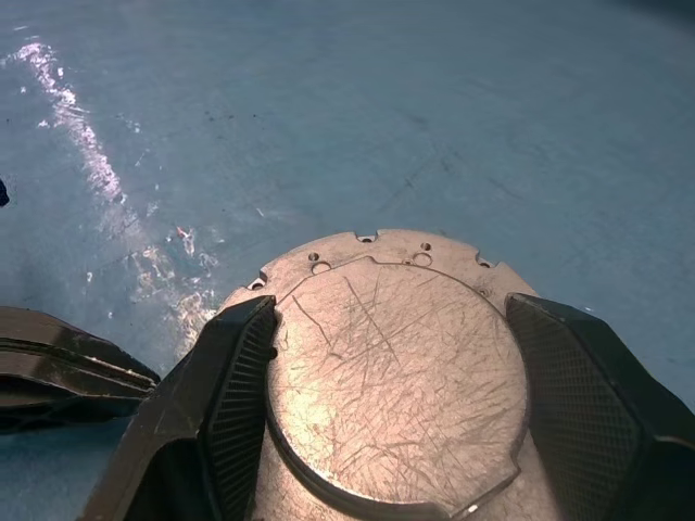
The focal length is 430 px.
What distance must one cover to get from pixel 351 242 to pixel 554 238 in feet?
0.40

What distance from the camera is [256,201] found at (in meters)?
0.20

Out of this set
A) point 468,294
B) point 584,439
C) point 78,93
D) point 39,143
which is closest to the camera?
point 584,439

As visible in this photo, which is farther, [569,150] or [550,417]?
[569,150]

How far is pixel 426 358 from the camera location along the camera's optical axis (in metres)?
0.09

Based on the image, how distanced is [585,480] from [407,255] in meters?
0.06

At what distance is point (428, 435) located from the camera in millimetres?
80

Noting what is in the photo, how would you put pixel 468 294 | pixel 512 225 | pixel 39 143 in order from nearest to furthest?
pixel 468 294 < pixel 512 225 < pixel 39 143

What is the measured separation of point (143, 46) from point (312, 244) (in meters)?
0.26

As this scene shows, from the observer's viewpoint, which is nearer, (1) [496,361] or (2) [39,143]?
(1) [496,361]

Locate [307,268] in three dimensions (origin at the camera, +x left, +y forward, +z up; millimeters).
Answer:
(9, 114, -2)

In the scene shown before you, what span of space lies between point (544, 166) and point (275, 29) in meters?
0.22

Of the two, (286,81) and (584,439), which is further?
(286,81)

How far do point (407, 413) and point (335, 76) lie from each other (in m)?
0.25

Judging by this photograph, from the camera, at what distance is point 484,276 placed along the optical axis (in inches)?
4.36

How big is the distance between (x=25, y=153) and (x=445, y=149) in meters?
0.22

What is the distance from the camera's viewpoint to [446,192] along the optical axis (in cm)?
21.2

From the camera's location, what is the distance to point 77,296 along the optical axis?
16.7 centimetres

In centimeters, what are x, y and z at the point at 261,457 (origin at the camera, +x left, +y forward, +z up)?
(1.6, 8.4, -3.9)

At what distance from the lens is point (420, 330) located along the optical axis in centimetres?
9.5

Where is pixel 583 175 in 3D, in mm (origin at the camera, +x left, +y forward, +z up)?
(-127, 225, 45)

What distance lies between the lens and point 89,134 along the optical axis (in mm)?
233

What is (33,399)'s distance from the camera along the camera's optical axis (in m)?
0.11
